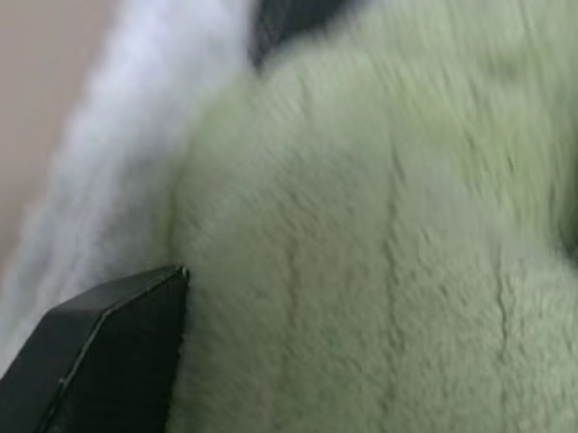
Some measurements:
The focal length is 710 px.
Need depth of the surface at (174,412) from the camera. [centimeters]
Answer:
9.1
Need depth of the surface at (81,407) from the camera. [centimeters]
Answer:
6.8
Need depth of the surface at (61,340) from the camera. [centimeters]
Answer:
7.2
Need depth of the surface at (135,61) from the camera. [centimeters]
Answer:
13.3
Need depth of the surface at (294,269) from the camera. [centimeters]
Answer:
9.6
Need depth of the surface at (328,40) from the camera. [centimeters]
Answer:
12.4
